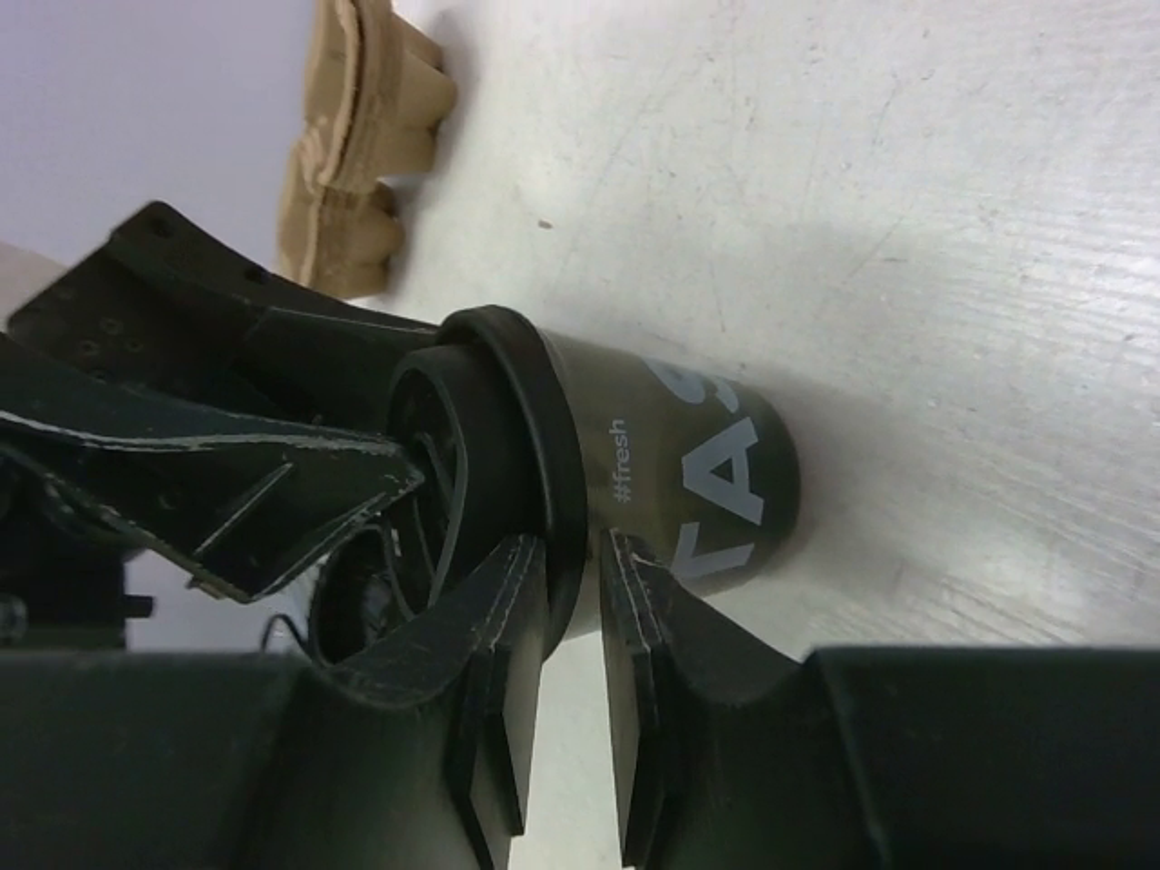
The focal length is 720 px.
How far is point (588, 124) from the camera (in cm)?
30.5
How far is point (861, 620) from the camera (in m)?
0.192
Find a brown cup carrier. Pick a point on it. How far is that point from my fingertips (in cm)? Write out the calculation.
Where the fingertips would meet: pixel (561, 522), depth: about 14.9 cm
Brown cup carrier: pixel (381, 95), depth: about 37.9 cm
Ahead = object depth - fingertip depth = 37.9 - 14.9 = 23.0 cm
Right of the fingertips: about -10.1 cm
Down from the fingertips: about -19.9 cm
Straight-line distance = sqrt(ahead^2 + right^2 + down^2) = sqrt(23.0^2 + (-10.1)^2 + (-19.9)^2) = 32.0 cm
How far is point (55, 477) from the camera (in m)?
0.185
